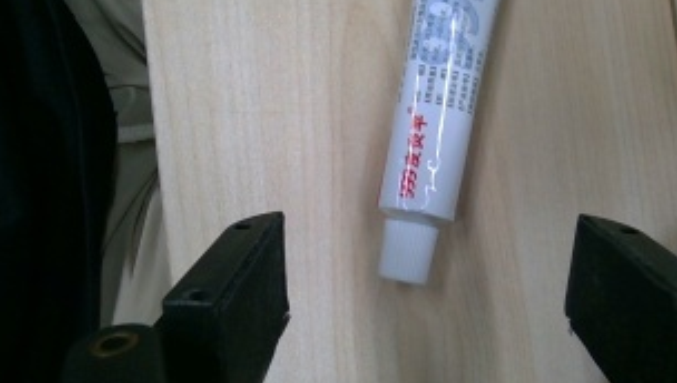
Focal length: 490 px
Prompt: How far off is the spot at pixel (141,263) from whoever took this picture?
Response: It's 9.4 in away.

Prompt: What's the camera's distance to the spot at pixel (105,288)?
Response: Looks like 9.4 in.

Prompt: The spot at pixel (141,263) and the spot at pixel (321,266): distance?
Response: They're about 5.1 in apart.

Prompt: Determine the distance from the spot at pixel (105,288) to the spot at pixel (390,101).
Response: 6.8 in or so.

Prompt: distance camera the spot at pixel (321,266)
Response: About 5.8 in from the camera.

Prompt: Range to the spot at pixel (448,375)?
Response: Around 5.5 in.

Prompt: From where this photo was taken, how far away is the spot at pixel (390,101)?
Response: Somewhere near 5.8 in.

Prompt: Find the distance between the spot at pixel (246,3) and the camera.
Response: Looks like 6.2 in.

